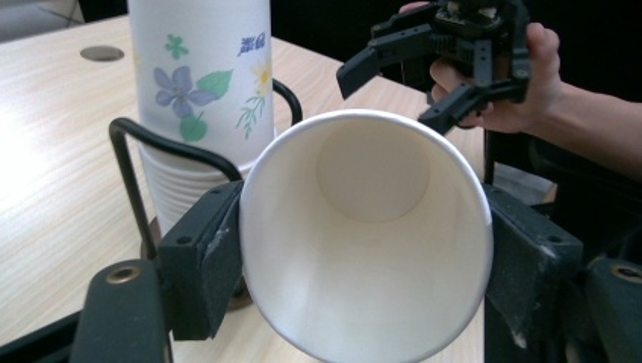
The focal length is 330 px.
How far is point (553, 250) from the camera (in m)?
0.064
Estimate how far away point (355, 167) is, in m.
0.128
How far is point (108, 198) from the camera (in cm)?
26.6
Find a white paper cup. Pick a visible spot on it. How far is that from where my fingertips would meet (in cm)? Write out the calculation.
Where the fingertips would meet: pixel (349, 203), depth ≈ 11.4 cm
White paper cup: pixel (367, 232), depth ≈ 13.4 cm
Ahead = object depth − fingertip depth = 13.4 − 11.4 = 2.0 cm
Right of the fingertips ≈ 0.9 cm
Down from the fingertips ≈ 1.3 cm
Straight-line distance = √(ahead² + right² + down²) = √(2.0² + 0.9² + 1.3²) = 2.5 cm
